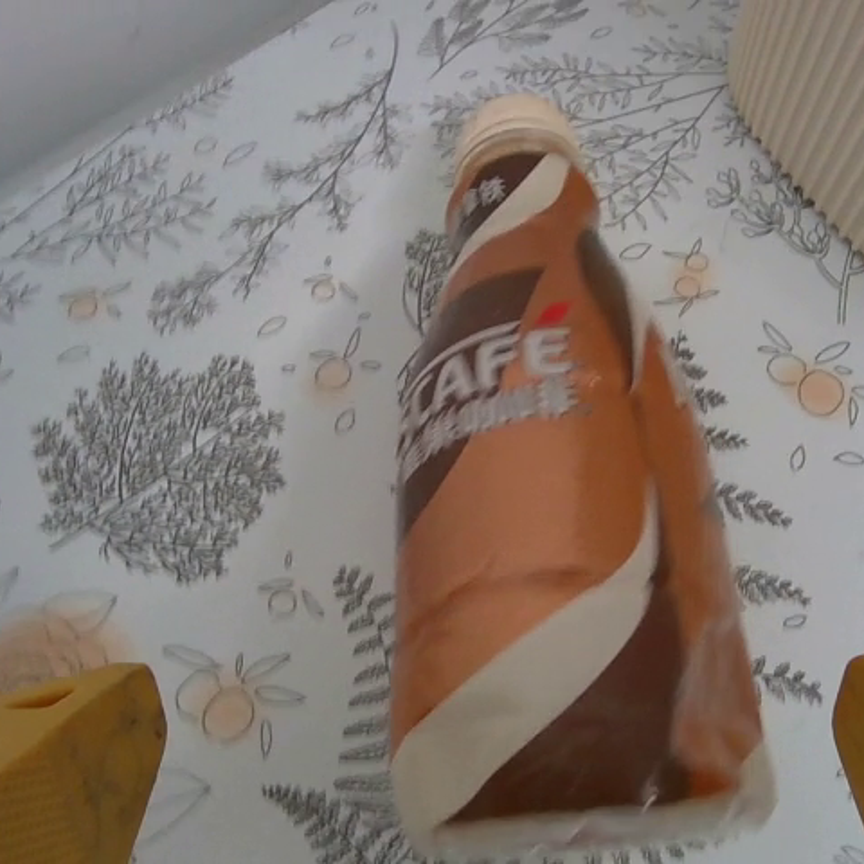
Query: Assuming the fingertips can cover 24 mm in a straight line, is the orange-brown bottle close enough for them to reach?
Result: yes
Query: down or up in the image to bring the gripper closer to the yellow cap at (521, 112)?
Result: up
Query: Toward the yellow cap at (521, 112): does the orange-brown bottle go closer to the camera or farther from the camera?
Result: farther
